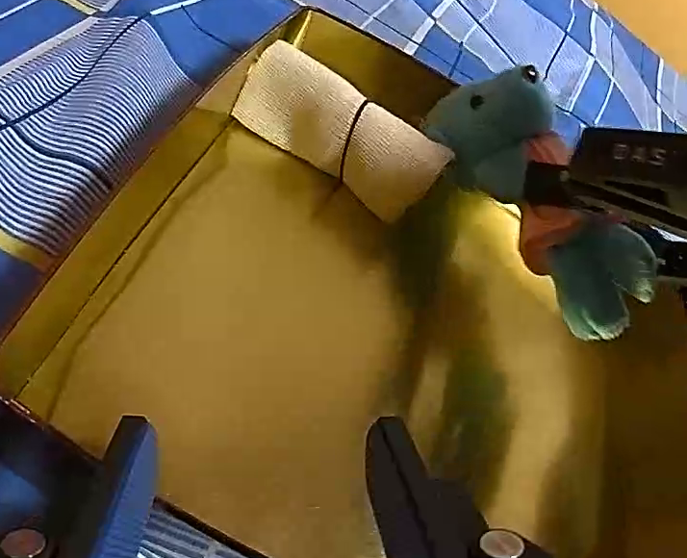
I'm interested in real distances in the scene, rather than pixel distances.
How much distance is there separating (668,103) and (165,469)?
2.984ft

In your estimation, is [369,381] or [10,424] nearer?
[10,424]

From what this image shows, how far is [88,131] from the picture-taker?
245 mm

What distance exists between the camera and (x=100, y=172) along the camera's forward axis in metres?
0.235

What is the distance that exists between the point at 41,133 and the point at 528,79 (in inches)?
8.97

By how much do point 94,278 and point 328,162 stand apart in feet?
0.454

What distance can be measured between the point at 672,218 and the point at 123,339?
19.8 cm

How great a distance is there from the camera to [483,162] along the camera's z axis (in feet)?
0.919

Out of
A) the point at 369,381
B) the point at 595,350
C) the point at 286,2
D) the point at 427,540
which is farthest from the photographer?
the point at 286,2

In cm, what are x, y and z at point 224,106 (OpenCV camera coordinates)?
(-5.3, -8.0, 26.0)

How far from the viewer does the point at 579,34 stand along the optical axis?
0.642 m

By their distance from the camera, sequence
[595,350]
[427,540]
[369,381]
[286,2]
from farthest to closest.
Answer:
[286,2] → [595,350] → [369,381] → [427,540]

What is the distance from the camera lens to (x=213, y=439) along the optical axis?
0.627ft

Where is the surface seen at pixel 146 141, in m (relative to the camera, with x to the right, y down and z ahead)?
(-0.090, -0.064, 0.259)

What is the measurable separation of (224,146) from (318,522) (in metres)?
0.177

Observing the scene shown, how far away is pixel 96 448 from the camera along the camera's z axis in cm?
16.9

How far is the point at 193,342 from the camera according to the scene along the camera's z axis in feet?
0.685

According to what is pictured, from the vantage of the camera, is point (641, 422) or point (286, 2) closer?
point (641, 422)

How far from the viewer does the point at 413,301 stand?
277mm

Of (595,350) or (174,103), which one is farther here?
(595,350)

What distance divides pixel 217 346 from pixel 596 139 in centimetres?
15.7

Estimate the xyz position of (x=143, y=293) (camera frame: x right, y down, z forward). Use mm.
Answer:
(-74, 6, 210)

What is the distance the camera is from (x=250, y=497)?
18.6 centimetres
